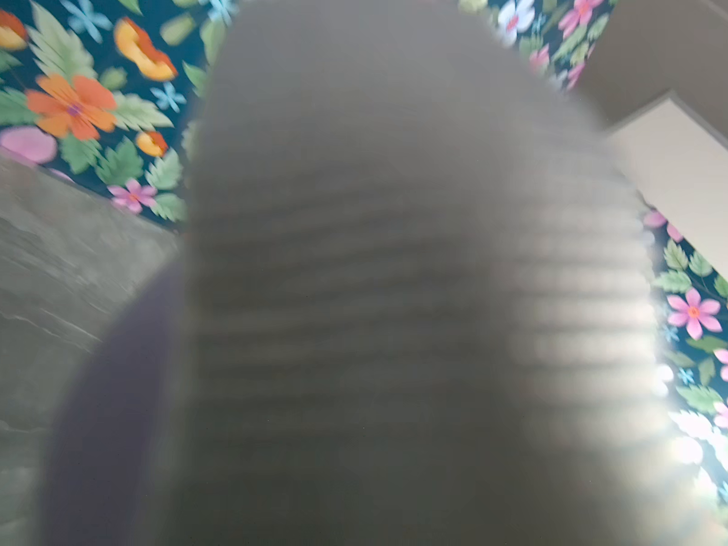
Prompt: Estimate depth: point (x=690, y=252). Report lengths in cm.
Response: 69.9 centimeters

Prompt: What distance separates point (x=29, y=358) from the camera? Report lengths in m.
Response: 0.267 meters

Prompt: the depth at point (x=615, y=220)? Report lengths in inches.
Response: 2.4 inches

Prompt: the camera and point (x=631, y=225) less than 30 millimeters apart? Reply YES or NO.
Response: NO

